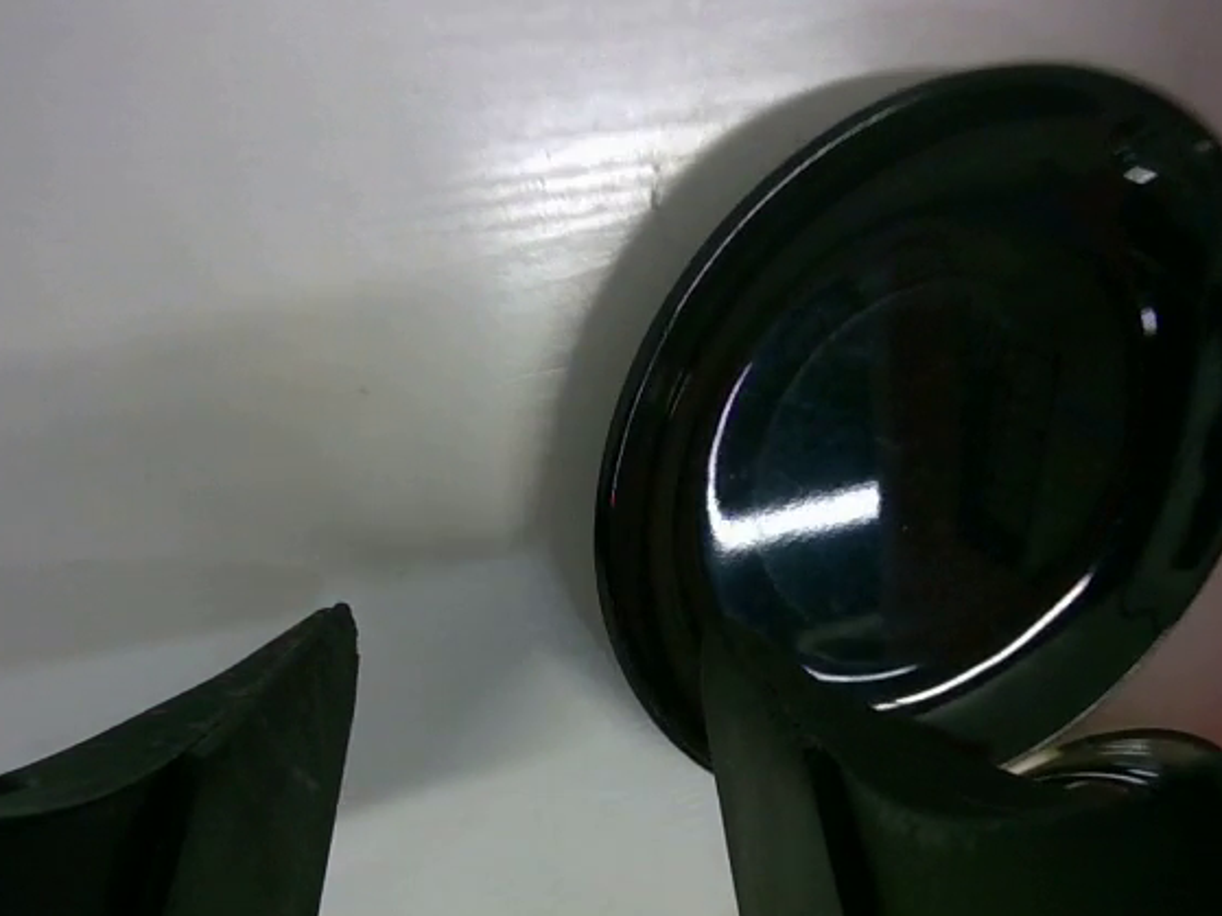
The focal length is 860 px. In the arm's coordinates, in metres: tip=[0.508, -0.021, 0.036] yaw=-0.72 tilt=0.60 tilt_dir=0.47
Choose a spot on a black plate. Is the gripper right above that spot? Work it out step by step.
Black plate: pixel (941, 420)
Spot straight below the gripper: (514, 592)
Offset right in the image ≈ 0.088 m
Offset up in the image ≈ 0.030 m
Image right, in the arm's axes = (cos(yaw), sin(yaw)) = (cos(-0.72), sin(-0.72)) = (0.752, -0.659)
Image up, in the arm's axes = (-sin(yaw), cos(yaw)) = (0.659, 0.752)
Move = offset right × image right + offset up × image up = 0.088 × (0.752, -0.659) + 0.030 × (0.659, 0.752) = (0.086, -0.035) m
Target = tip + move = (0.508, -0.021) + (0.086, -0.035) = (0.594, -0.056) m
Length of the move = √(0.086² + (-0.035)²) = 0.093 m
Lined up (within 0.02 m)? 0.093 ≥ 0.02, so no
